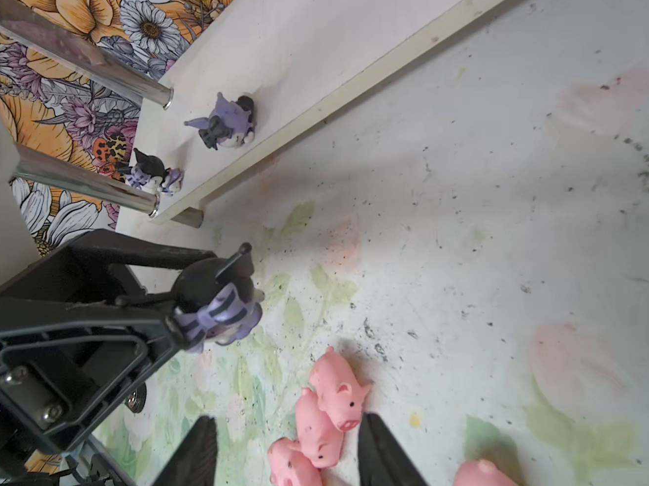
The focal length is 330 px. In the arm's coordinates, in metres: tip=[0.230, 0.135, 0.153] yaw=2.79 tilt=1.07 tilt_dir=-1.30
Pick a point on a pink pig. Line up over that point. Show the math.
Pink pig: pixel (340, 391)
Spot straight below the gripper: (468, 398)
Error right in the image ≈ -0.069 m
Error up in the image ≈ 0.001 m
Image right, in the arm's axes = (cos(yaw), sin(yaw)) = (cos(2.79), sin(2.79)) = (-0.939, 0.344)
Image up, in the arm's axes = (-sin(yaw), cos(yaw)) = (-0.344, -0.939)
Move = error right × image right + error up × image up = -0.069 × (-0.939, 0.344) + 0.001 × (-0.344, -0.939) = (0.064, -0.025) m
Goal = tip + move = (0.230, 0.135) + (0.064, -0.025) = (0.294, 0.110) m
Distance to move = √(0.064² + (-0.025)²) = 0.069 m
Lined up before moving (within 0.02 m)? 0.069 ≥ 0.02, so no
